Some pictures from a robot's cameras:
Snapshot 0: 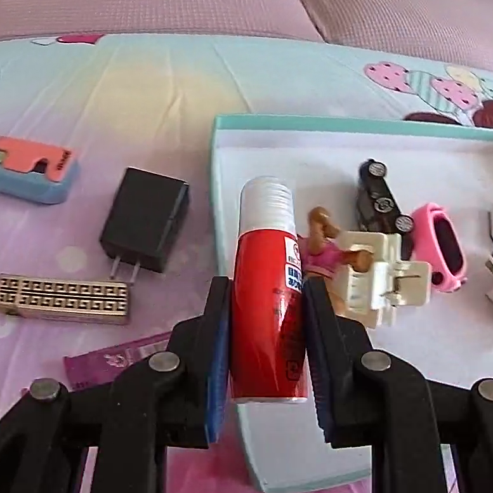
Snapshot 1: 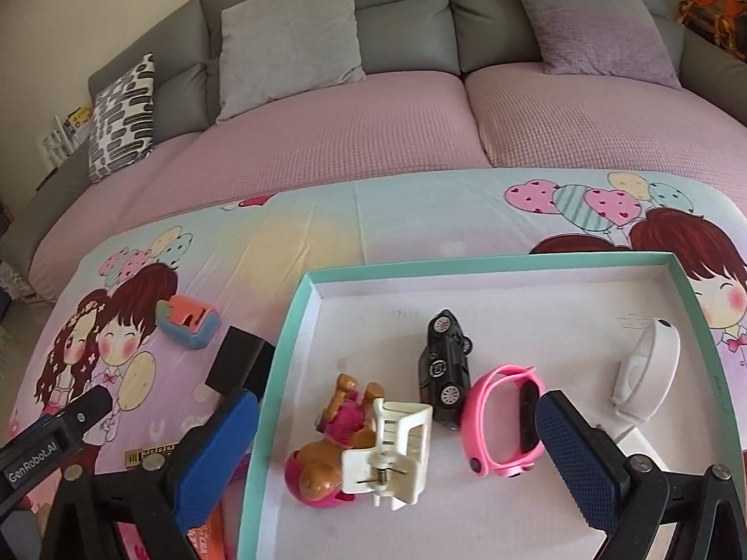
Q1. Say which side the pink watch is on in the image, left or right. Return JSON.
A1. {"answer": "right"}

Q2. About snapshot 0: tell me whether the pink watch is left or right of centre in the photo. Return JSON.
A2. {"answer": "right"}

